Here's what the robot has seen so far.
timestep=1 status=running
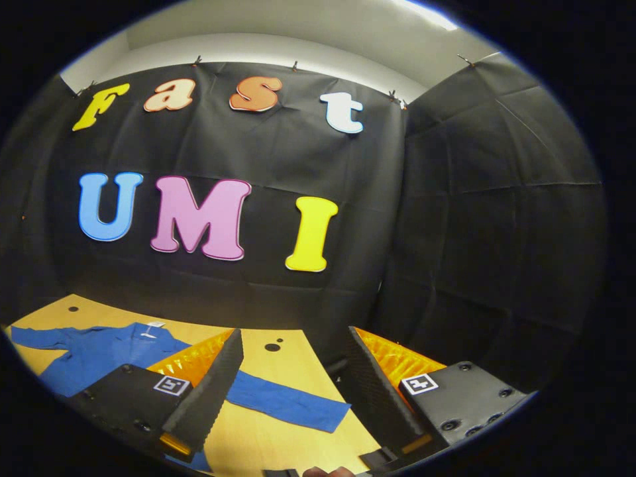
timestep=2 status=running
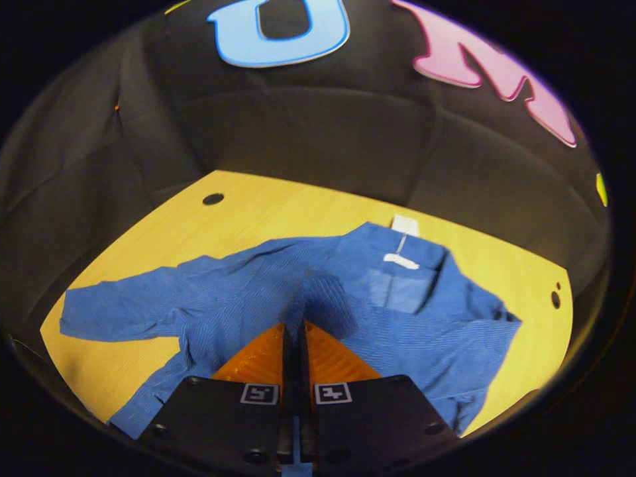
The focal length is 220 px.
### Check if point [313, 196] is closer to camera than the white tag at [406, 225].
no

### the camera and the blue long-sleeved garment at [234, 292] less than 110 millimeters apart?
no

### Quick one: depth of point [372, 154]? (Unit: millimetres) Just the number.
377

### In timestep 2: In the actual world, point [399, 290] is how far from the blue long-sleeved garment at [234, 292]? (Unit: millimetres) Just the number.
217

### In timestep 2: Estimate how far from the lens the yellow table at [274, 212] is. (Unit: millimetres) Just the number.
408

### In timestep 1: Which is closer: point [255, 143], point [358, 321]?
point [255, 143]

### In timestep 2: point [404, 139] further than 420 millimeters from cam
no

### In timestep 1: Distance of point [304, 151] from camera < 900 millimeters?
yes

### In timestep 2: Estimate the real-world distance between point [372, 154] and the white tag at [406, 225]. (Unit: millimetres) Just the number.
166

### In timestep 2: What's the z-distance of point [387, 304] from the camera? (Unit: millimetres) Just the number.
245

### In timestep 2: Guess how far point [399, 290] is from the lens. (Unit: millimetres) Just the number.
262

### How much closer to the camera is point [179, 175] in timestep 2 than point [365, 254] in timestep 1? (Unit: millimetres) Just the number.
273

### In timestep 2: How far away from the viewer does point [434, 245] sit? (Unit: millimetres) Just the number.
321

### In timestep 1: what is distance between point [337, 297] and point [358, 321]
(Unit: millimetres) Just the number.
183

